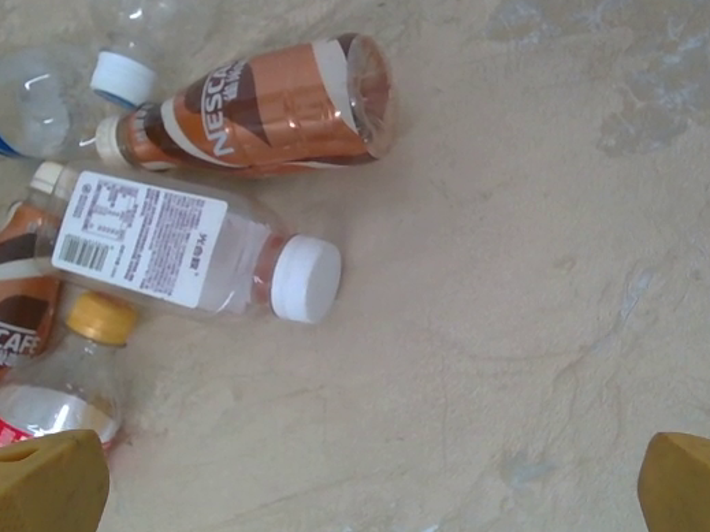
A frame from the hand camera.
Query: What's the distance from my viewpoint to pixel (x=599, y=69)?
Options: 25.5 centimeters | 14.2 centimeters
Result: 25.5 centimeters
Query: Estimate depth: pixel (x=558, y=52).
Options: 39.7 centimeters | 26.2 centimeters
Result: 26.2 centimeters
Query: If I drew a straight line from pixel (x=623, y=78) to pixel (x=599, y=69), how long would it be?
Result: 1.2 centimeters
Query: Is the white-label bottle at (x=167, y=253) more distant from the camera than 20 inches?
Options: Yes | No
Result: No
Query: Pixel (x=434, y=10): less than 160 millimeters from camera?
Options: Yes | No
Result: No
